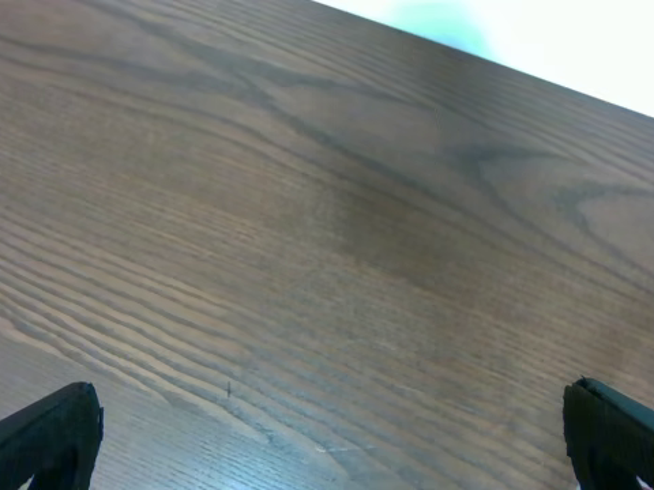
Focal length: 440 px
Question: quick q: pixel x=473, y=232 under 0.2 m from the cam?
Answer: no

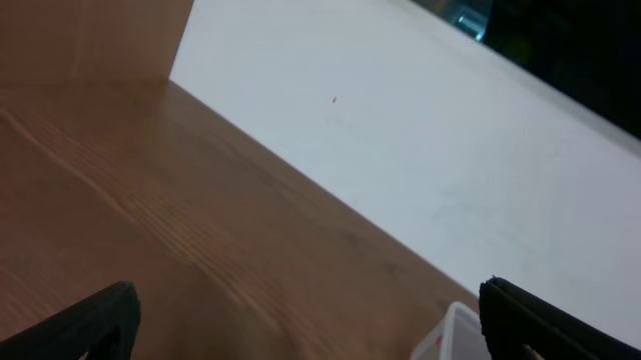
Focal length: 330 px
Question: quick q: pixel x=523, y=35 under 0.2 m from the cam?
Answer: no

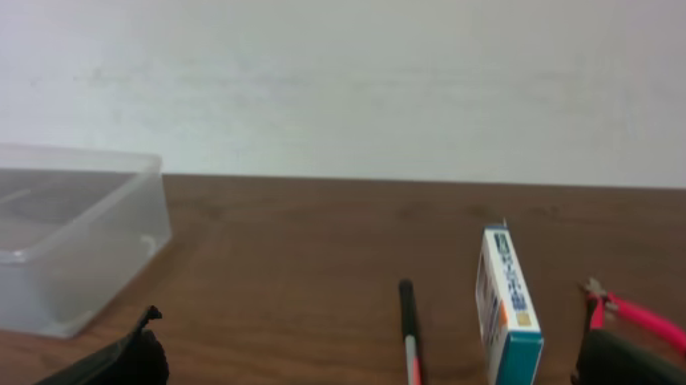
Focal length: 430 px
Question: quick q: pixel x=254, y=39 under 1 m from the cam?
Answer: yes

